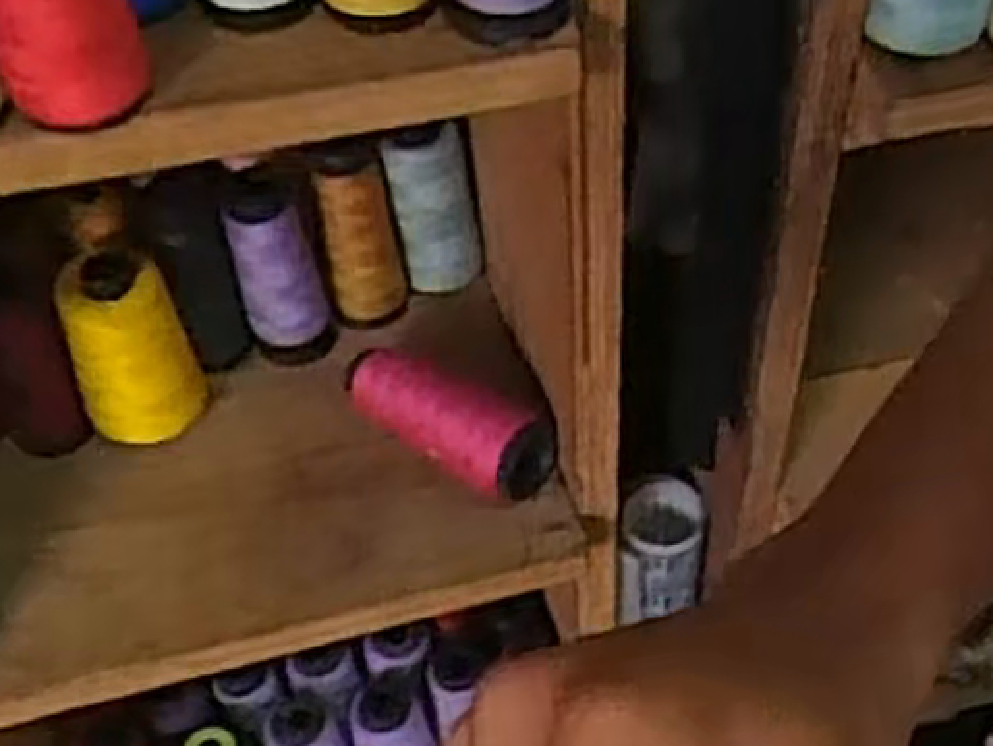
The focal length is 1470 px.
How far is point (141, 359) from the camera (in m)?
0.73
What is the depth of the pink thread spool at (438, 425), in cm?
78.3
